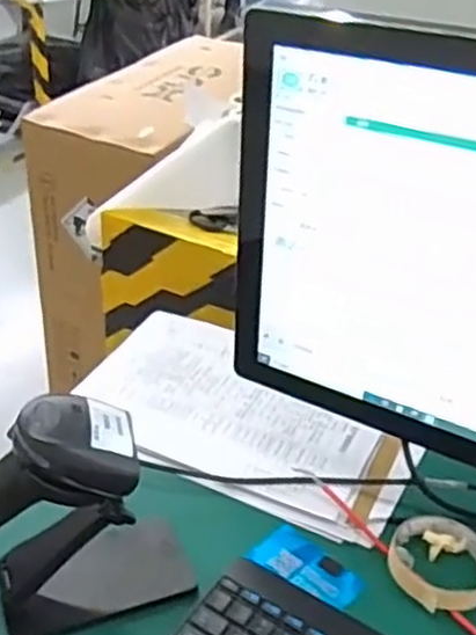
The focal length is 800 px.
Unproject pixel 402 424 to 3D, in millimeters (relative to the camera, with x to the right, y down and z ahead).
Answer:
(132, 87, 660)

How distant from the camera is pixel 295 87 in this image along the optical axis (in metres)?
0.564

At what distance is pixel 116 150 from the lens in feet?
5.168

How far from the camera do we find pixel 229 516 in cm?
68.2

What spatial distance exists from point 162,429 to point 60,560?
21.1cm

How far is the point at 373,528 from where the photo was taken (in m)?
0.684

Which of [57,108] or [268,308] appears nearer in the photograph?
[268,308]

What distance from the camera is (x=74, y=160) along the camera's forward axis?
1590 millimetres

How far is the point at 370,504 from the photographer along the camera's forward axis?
0.705 metres

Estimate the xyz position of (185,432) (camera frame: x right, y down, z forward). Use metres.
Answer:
(-0.051, 0.111, 0.769)

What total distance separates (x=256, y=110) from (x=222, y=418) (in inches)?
12.74

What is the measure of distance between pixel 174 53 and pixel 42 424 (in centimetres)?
149.5

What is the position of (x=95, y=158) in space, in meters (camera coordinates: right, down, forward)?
(-0.283, -0.315, 1.583)

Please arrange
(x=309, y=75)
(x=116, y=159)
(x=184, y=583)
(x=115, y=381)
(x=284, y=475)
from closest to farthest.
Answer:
1. (x=309, y=75)
2. (x=184, y=583)
3. (x=284, y=475)
4. (x=115, y=381)
5. (x=116, y=159)

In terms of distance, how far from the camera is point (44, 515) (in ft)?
2.002

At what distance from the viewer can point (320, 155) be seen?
0.587m

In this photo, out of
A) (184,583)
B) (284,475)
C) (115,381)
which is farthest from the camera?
(115,381)

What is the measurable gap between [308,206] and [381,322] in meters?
0.106

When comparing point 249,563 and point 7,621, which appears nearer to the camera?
point 7,621

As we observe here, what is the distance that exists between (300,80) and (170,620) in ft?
1.326

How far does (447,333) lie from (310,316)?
0.351 feet

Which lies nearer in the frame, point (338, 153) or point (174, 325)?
point (338, 153)

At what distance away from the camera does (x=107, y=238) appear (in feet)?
3.329
